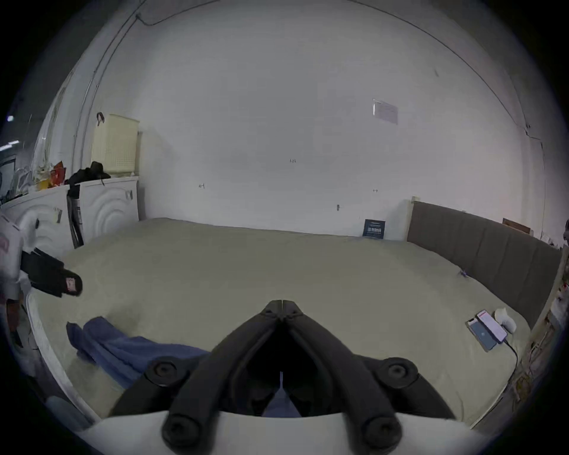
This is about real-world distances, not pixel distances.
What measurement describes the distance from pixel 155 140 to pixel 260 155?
37.87 inches

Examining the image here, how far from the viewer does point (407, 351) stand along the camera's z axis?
9.15 inches

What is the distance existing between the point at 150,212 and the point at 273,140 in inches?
46.73

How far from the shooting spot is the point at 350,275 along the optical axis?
1.859ft

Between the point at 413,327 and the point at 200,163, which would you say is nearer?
the point at 413,327

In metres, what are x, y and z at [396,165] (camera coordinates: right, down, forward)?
(0.836, -0.465, 1.027)

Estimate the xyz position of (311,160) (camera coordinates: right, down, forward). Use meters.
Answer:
(0.177, -0.446, 1.050)

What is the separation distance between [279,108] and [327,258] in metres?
1.00

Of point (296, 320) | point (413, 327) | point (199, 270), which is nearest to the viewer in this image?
point (296, 320)

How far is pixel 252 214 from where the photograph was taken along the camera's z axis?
1.15m

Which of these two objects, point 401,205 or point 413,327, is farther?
point 401,205

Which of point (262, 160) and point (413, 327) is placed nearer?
point (413, 327)

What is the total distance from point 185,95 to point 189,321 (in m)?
1.53

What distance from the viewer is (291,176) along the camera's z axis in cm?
108.0

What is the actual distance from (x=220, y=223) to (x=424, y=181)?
1.66 m

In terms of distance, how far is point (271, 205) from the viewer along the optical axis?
112.8 cm

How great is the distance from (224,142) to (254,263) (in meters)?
0.89

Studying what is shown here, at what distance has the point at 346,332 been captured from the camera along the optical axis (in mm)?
312

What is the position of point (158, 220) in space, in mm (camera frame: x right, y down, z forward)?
(-981, -59, 1074)

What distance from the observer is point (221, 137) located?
1020 millimetres

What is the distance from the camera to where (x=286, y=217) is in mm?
1144

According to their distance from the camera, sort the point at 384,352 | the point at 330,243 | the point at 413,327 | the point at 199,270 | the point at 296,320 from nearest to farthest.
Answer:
the point at 296,320
the point at 384,352
the point at 413,327
the point at 199,270
the point at 330,243

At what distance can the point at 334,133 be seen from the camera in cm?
99.7
